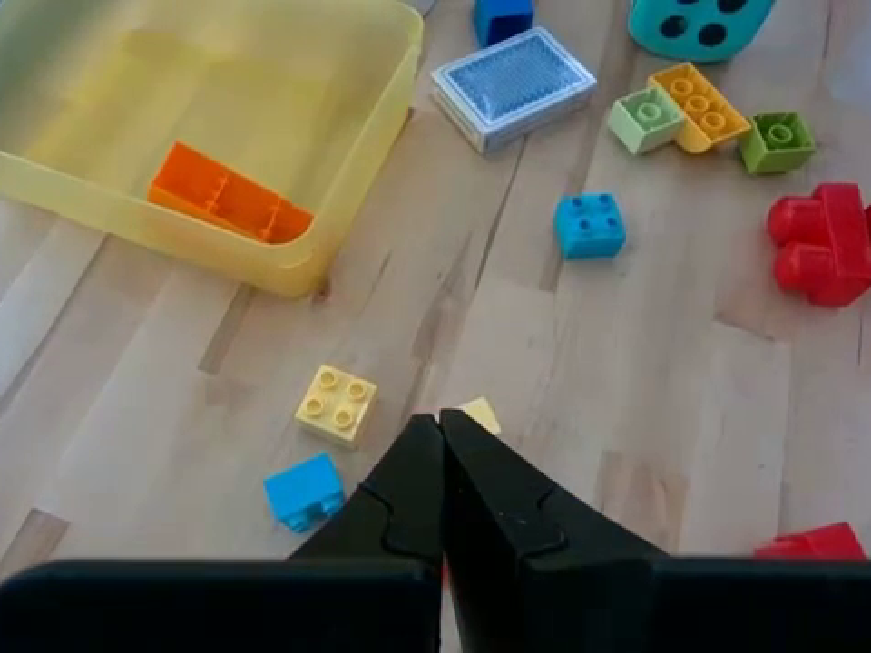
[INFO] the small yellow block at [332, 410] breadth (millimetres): 32
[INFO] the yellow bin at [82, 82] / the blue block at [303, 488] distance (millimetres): 346
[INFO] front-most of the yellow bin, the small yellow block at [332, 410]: small yellow block
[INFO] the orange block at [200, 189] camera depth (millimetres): 311
